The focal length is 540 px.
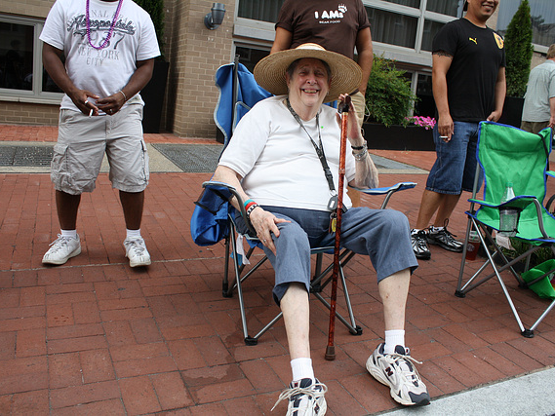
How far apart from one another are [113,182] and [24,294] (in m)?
0.95

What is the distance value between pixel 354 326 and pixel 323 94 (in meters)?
1.31

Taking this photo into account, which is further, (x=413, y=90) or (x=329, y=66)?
(x=413, y=90)

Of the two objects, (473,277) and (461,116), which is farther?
(461,116)

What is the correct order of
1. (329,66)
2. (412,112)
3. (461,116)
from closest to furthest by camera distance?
(329,66) < (461,116) < (412,112)

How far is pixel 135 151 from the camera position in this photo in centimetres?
363

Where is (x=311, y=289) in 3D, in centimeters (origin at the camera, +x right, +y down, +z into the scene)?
(20, 47, 307)

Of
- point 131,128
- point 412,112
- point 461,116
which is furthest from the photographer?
point 412,112

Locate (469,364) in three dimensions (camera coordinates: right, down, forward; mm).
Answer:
(988, 807, 2750)

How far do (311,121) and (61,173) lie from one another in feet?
5.51

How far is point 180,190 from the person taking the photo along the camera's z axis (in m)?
5.87

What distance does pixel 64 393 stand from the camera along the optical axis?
7.30 ft

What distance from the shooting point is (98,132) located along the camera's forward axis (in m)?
3.53

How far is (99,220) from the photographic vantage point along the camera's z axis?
458 cm

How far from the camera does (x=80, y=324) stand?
280cm

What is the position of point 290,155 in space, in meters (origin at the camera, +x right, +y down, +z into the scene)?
(0.07, -0.29, 2.97)

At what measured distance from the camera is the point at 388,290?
2.55 metres

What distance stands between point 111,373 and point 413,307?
1904mm

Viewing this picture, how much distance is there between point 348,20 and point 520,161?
1666 millimetres

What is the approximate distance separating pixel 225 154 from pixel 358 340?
1237mm

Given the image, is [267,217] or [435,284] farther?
[435,284]

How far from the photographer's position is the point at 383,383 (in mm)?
2471

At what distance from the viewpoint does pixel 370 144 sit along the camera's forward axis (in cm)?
1064
